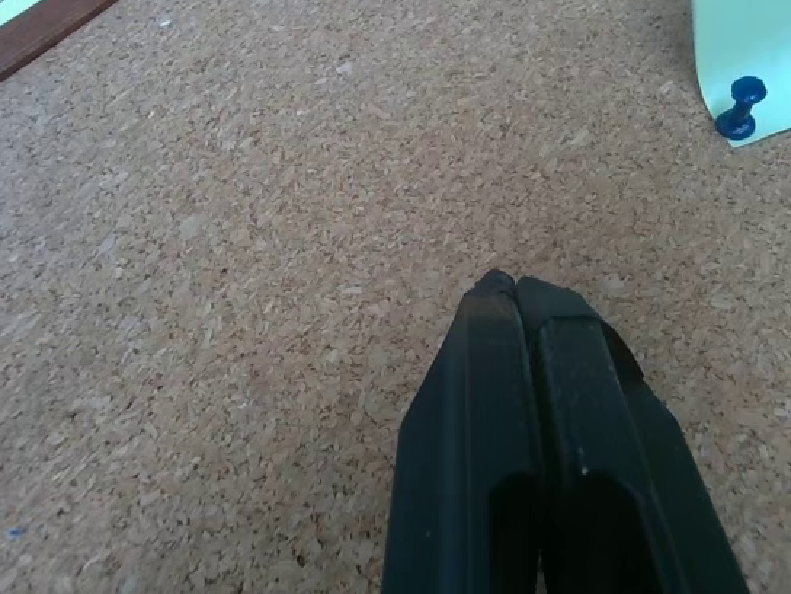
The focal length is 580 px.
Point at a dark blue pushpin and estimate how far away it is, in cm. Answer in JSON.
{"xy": [742, 115], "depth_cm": 12.0}
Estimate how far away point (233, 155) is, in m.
0.132
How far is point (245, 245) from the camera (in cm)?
11.9
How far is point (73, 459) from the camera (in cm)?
9.9
